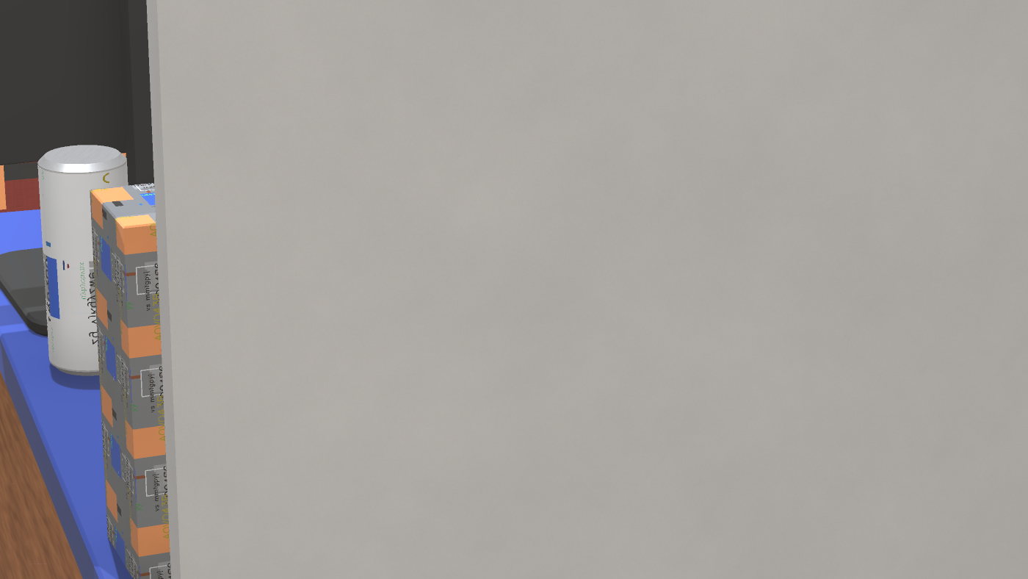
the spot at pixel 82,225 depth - 4.6 feet
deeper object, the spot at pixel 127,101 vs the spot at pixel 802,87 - the spot at pixel 127,101
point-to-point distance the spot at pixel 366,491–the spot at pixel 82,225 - 1.8 feet
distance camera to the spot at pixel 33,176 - 13.3 feet
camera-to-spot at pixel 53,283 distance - 4.7 feet
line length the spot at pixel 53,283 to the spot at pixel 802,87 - 2.1 feet
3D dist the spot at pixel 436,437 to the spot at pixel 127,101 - 2.3 feet
